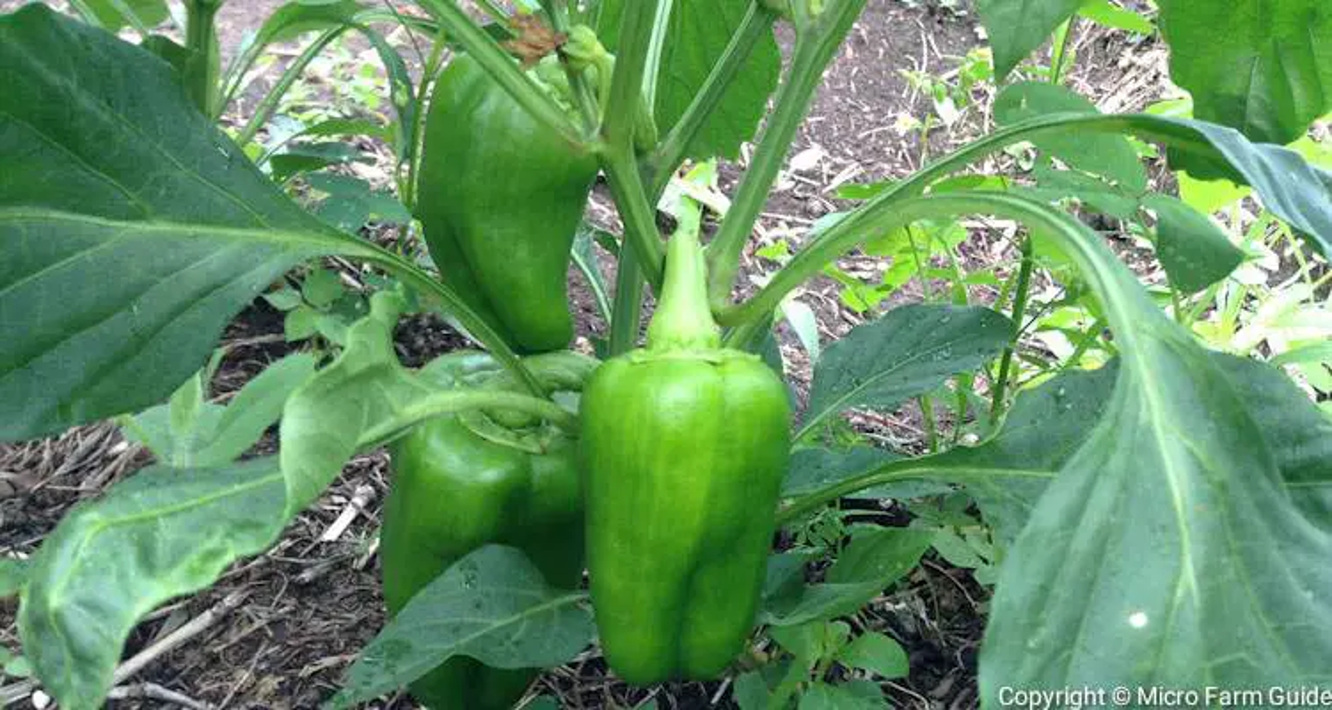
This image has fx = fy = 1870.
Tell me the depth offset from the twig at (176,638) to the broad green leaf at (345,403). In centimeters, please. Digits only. -24.1
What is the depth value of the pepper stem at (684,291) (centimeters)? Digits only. 61.8
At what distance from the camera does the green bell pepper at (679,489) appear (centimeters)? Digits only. 58.3
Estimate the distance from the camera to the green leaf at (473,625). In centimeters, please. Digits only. 62.2
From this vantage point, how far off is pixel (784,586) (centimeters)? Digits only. 67.8
